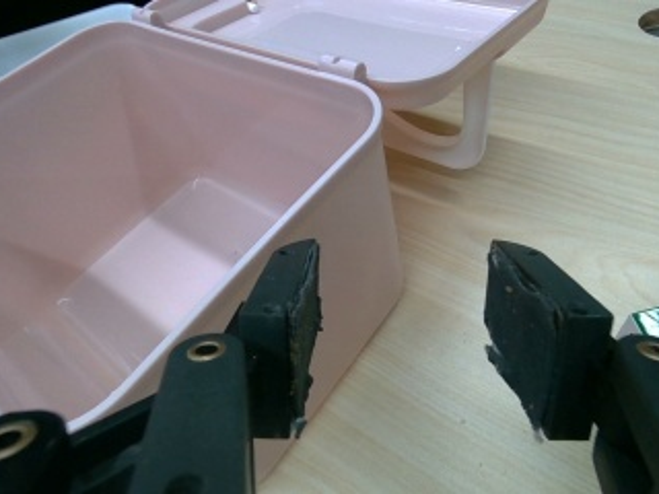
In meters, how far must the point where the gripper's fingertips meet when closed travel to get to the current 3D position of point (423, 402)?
0.136

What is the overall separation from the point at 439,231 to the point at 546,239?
0.064 metres

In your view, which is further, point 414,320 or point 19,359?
point 19,359

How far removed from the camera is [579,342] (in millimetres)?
68

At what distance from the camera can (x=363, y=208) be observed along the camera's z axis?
180mm

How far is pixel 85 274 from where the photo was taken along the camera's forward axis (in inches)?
13.12

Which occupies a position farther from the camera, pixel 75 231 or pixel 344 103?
pixel 75 231

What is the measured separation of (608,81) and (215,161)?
0.999 ft

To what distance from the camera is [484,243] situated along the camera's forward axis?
0.268 m

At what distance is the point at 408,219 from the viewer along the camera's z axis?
29.4 cm

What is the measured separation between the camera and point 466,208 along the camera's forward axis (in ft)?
0.942

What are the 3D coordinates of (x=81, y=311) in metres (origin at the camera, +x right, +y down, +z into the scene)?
(-0.166, 0.044, 0.313)

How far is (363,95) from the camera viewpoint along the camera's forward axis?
179 mm

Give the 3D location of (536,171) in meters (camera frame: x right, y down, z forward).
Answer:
(0.140, -0.051, 0.291)

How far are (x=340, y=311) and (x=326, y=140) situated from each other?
0.284 feet

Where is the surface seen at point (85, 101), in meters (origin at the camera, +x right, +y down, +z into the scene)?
(-0.150, -0.090, 0.288)

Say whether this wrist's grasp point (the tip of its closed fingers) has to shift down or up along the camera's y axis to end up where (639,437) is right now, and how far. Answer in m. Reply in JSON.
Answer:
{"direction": "down", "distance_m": 0.019}

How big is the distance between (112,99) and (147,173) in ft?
0.192

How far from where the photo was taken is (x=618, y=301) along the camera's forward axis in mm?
226

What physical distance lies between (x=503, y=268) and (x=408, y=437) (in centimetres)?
15.4

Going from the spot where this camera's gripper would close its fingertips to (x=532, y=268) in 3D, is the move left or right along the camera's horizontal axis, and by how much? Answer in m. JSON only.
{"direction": "right", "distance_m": 0.021}

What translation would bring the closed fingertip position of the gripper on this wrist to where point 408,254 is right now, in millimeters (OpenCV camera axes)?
(32, -2, 167)

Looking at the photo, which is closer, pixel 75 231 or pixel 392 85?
pixel 392 85

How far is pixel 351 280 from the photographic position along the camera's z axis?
0.651ft

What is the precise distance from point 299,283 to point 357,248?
0.349 feet

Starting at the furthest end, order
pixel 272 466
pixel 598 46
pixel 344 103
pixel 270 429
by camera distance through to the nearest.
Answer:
pixel 598 46 → pixel 272 466 → pixel 344 103 → pixel 270 429

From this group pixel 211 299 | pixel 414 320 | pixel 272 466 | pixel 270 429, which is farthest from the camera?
pixel 414 320
